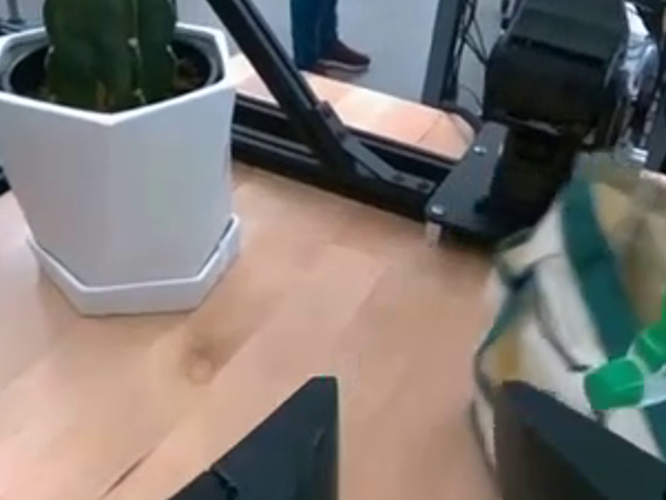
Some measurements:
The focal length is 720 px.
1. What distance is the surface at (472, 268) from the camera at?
About 19.9 in.
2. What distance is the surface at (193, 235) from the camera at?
About 16.7 in.
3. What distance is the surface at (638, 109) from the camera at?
About 18.1 in.
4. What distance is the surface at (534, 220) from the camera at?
About 19.9 in.
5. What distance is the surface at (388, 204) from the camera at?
About 21.7 in.
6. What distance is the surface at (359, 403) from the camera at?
About 15.6 in.
